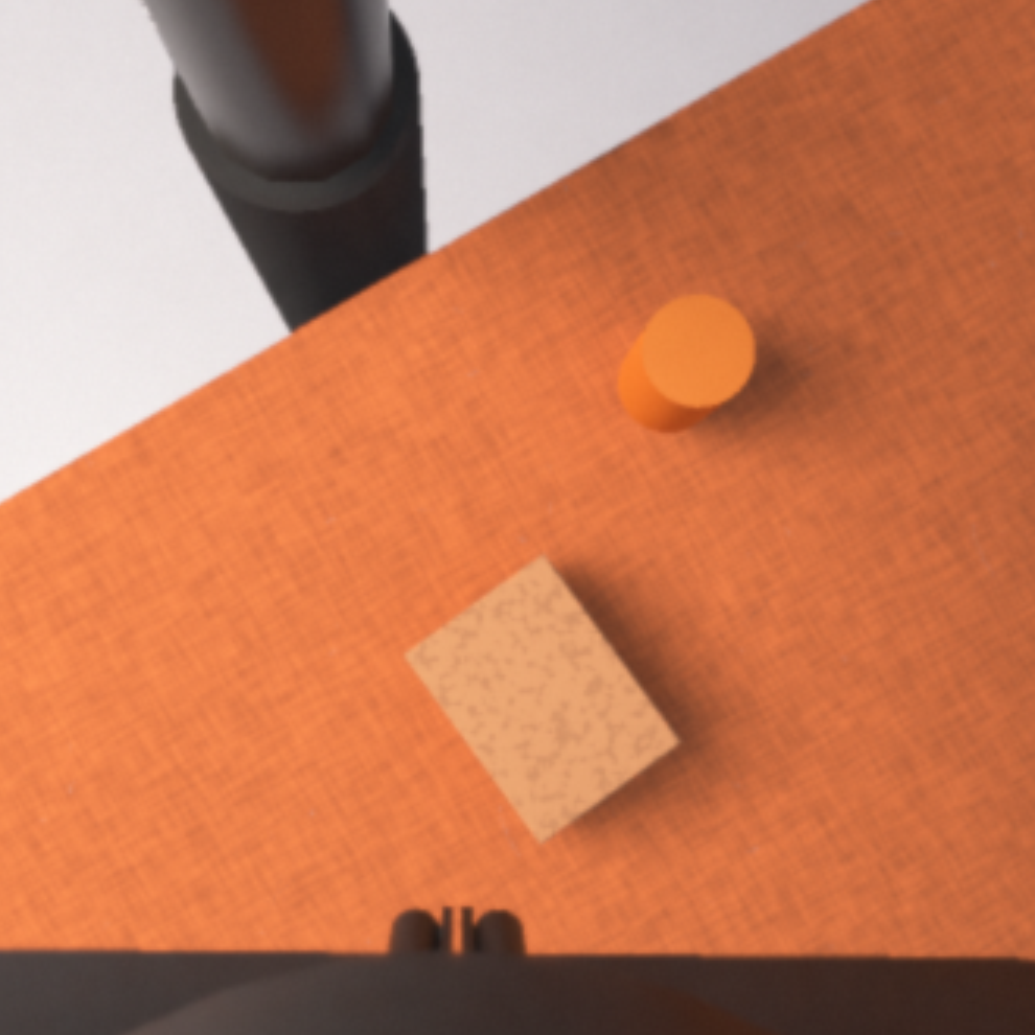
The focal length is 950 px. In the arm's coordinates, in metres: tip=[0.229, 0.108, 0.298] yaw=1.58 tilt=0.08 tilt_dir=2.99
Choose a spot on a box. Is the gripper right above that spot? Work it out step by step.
Box: at (541, 697)
Spot straight below the gripper: (450, 738)
Gap right in the image ~ 0.030 m
Gap up in the image ~ 0.019 m
Image right, in the arm's axes = (cos(yaw), sin(yaw)) = (cos(1.58), sin(1.58)) = (-0.009, 1.000)
Image up, in the arm's axes = (-sin(yaw), cos(yaw)) = (-1.000, -0.009)
Move = gap right * image right + gap up * image up = 0.030 * (-0.009, 1.000) + 0.019 * (-1.000, -0.009) = (-0.019, 0.030) m
Target = tip + move = (0.229, 0.108) + (-0.019, 0.030) = (0.210, 0.138) m
Length of the move = sqrt((-0.019)**2 + 0.030**2) = 0.036 m
Lined up (within 0.02 m)? 0.036 >= 0.02, so no
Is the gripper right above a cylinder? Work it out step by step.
Cylinder: at (685, 362)
Spot straight below the gripper: (450, 738)
Gap right in the image ~ 0.077 m
Gap up in the image ~ 0.131 m
Image right, in the arm's axes = (cos(yaw), sin(yaw)) = (cos(1.58), sin(1.58)) = (-0.009, 1.000)
Image up, in the arm's axes = (-sin(yaw), cos(yaw)) = (-1.000, -0.009)
Move = gap right * image right + gap up * image up = 0.077 * (-0.009, 1.000) + 0.131 * (-1.000, -0.009) = (-0.132, 0.076) m
Target = tip + move = (0.229, 0.108) + (-0.132, 0.076) = (0.097, 0.184) m
Length of the move = sqrt((-0.132)**2 + 0.076**2) = 0.152 m
Lined up (within 0.02 m)? 0.152 >= 0.02, so no
